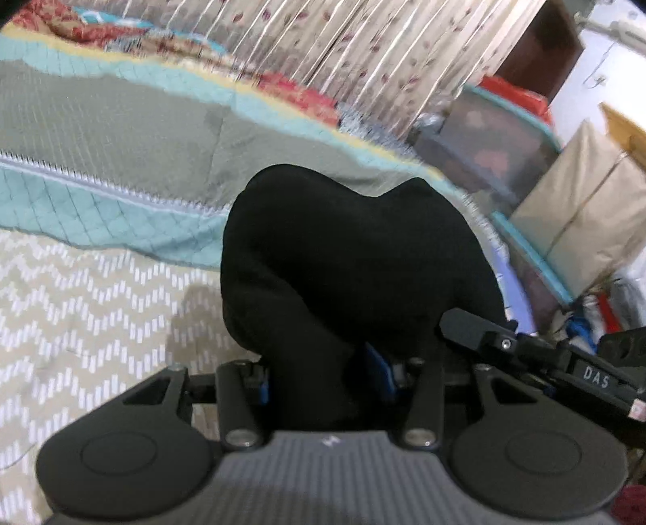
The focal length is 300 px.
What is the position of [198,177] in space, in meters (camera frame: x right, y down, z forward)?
(-0.164, -0.124, 0.331)

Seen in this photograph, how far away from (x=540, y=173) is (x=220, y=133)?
2.930 ft

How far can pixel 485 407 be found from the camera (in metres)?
0.068

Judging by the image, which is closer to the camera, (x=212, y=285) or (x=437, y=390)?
(x=437, y=390)

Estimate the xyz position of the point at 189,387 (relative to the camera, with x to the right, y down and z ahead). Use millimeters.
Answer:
(-47, 36, 87)

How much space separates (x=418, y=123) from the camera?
3.646 feet

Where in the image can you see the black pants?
[343,250]

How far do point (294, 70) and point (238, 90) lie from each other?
59.3 centimetres

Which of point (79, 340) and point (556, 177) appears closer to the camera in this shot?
point (79, 340)

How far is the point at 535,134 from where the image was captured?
0.730 m

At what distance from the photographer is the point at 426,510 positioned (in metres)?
0.039

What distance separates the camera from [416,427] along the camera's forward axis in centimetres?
6.3

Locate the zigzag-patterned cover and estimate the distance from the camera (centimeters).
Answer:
(80, 315), 17.8 centimeters

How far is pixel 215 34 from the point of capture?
68.9cm

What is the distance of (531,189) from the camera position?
2.491ft

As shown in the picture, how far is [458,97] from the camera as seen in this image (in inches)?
40.09

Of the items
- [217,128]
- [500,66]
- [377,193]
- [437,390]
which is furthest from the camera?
[500,66]

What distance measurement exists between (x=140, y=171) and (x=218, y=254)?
144 mm

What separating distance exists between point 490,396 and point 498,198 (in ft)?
2.993
